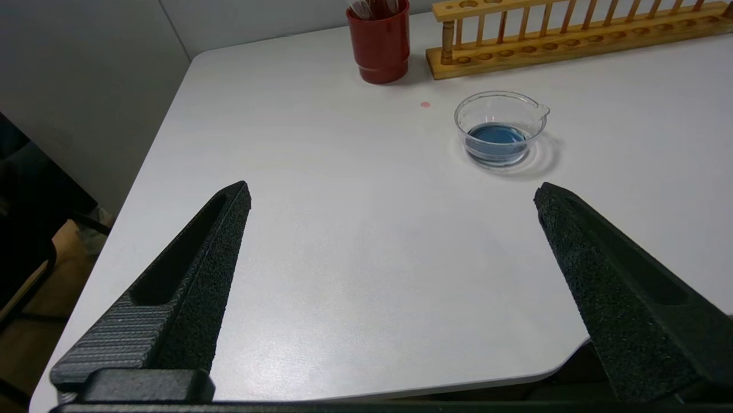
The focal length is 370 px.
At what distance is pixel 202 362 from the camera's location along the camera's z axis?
8.6 centimetres

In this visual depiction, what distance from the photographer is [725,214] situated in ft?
1.017

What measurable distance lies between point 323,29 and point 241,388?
59.4cm

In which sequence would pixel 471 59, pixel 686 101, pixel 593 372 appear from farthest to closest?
pixel 471 59 > pixel 686 101 > pixel 593 372

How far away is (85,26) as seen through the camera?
0.630 m

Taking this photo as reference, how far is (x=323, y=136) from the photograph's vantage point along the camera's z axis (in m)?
0.456

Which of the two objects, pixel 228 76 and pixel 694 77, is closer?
pixel 694 77

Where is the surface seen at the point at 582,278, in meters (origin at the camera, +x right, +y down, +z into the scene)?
(0.058, 0.020, 0.096)

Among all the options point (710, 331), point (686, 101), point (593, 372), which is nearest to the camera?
point (710, 331)

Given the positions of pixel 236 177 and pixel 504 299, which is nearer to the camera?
pixel 504 299

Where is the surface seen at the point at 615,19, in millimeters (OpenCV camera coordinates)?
(350, -255, 506)

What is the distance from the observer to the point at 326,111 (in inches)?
19.19

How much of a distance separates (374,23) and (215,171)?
0.264m

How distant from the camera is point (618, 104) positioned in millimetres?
418

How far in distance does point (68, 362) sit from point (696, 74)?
0.606m

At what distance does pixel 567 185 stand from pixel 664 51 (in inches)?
11.24

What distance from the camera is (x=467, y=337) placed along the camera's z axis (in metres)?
0.275

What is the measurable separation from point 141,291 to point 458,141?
15.06 inches

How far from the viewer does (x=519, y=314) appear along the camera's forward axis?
28.0cm

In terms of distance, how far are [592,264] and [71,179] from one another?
1.207m

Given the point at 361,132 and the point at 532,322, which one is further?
the point at 361,132

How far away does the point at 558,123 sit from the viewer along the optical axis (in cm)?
41.2

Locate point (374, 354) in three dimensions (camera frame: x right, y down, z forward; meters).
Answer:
(0.009, 0.113, 0.276)
